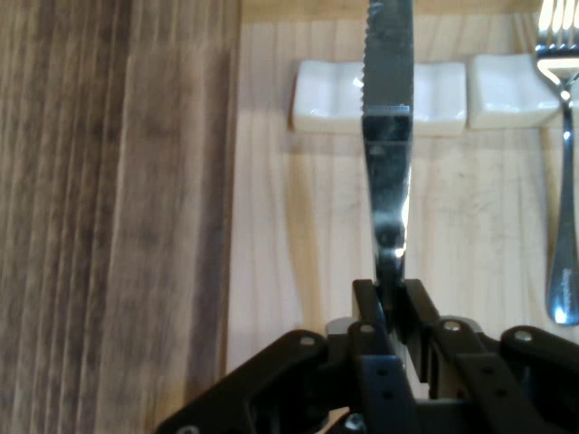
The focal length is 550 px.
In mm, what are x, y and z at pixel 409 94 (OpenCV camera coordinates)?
(33, -33, 151)

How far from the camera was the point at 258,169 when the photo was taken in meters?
0.349

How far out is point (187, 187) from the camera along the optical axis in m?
0.233

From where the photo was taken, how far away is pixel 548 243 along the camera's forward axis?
0.325 metres

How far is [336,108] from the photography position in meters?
0.334

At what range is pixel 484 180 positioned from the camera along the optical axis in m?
0.335

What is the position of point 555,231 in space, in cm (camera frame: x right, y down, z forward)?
(15.7, 0.9, 32.6)

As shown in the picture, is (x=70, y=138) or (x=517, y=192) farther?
(x=517, y=192)

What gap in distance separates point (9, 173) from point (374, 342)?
0.619ft

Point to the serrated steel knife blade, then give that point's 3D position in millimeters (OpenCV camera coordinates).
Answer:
[388, 154], at (28, -18, 157)

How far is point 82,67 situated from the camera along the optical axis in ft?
0.824

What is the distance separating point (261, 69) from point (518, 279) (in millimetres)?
209

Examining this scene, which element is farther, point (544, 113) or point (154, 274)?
point (544, 113)

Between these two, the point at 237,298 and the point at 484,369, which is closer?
the point at 484,369

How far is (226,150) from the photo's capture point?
0.234 m

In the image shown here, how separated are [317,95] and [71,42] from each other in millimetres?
143

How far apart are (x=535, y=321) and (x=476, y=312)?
3.2cm

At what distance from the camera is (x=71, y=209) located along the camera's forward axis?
9.28 inches
